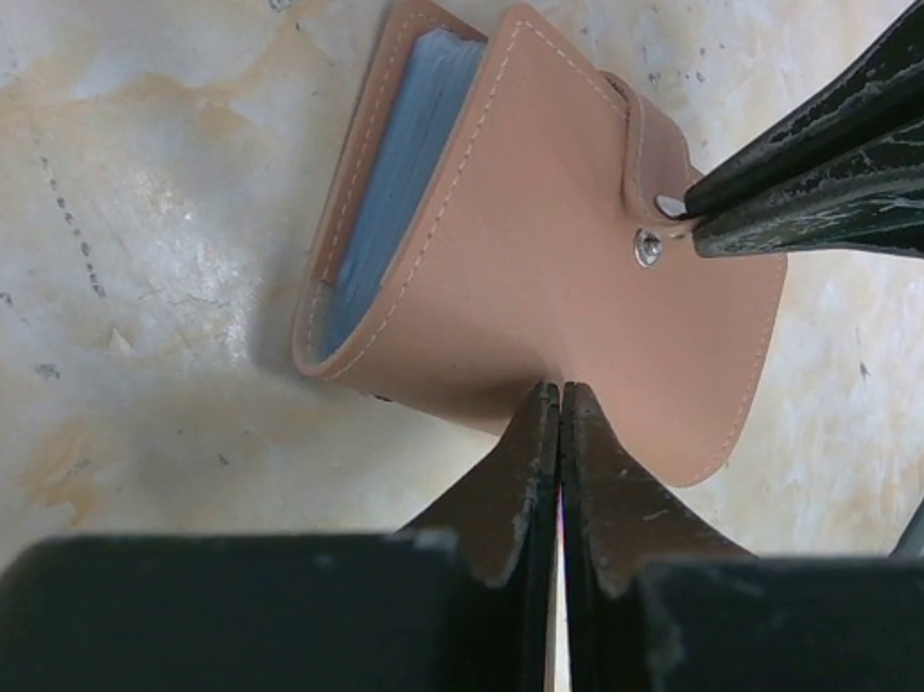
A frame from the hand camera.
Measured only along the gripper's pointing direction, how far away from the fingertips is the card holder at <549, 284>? approximately 0.016 m
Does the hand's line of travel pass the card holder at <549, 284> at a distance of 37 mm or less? yes
